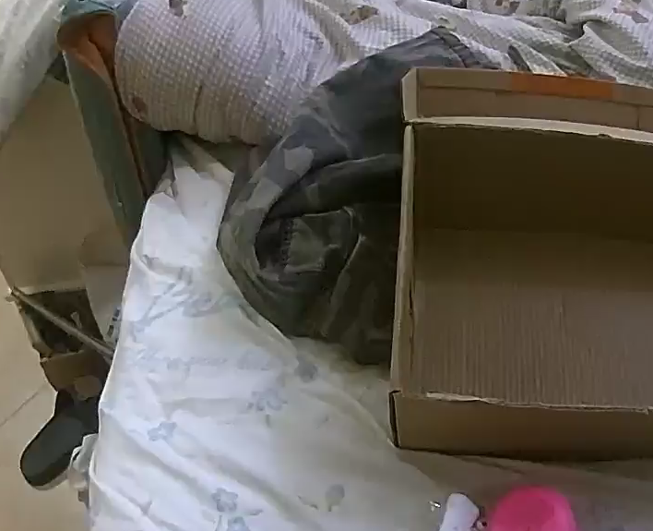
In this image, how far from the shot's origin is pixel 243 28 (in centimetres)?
56.1

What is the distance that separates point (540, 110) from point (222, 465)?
407 mm

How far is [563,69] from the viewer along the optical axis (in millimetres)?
610

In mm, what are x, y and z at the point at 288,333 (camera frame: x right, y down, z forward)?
(-27, 48, 403)

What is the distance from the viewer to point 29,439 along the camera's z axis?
934mm

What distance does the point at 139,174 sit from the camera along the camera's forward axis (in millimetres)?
628

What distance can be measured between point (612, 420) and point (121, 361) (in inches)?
13.64

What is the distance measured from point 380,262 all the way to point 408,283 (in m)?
0.10

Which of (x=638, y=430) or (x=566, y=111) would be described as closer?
(x=638, y=430)

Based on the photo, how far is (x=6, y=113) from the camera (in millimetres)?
718

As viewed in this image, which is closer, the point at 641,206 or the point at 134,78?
the point at 641,206

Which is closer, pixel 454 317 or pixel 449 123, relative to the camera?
pixel 449 123

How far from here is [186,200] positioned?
1.865 feet

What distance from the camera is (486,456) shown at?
0.31m

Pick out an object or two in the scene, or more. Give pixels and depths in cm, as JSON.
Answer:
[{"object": "rumpled duvet", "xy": [315, 12], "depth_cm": 66.0}]

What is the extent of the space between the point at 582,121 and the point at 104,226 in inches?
29.07

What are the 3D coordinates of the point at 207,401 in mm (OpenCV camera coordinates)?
(-79, 87, 362)

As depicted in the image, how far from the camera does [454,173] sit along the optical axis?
375mm
